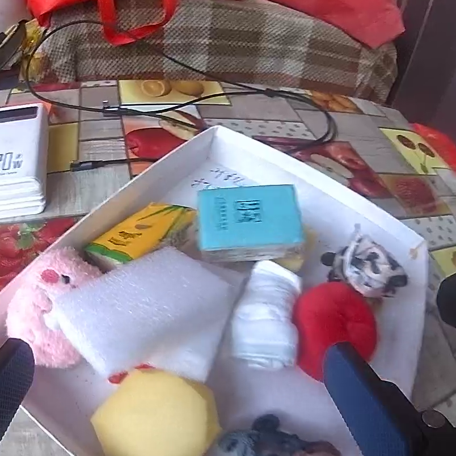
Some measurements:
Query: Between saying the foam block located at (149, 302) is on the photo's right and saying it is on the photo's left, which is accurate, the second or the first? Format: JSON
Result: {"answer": "the second"}
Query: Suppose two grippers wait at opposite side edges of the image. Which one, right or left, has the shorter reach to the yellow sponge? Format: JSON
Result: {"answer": "left"}
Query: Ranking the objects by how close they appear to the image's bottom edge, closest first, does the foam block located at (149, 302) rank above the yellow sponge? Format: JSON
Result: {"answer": "no"}
